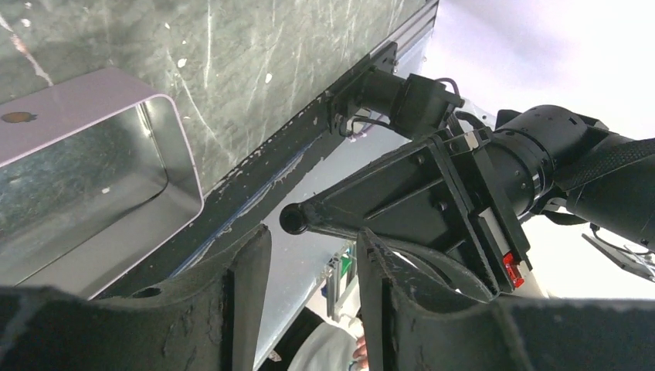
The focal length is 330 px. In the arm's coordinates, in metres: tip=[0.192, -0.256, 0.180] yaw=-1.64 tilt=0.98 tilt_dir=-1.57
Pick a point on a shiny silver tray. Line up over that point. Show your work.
Shiny silver tray: pixel (101, 195)
Going straight down, the gripper lands at: (95, 100)
Error right in the image ~ -0.029 m
Error up in the image ~ -0.066 m
Image right, in the arm's axes = (cos(yaw), sin(yaw)) = (cos(-1.64), sin(-1.64)) = (-0.069, -0.998)
Image up, in the arm's axes = (-sin(yaw), cos(yaw)) = (0.998, -0.069)
Move = error right * image right + error up * image up = -0.029 * (-0.069, -0.998) + (-0.066) * (0.998, -0.069) = (-0.064, 0.033) m
Goal = tip + move = (0.192, -0.256) + (-0.064, 0.033) = (0.128, -0.223) m
Length of the move = sqrt((-0.064)**2 + 0.033**2) = 0.072 m
Lined up before moving (within 0.02 m)? 0.072 >= 0.02, so no
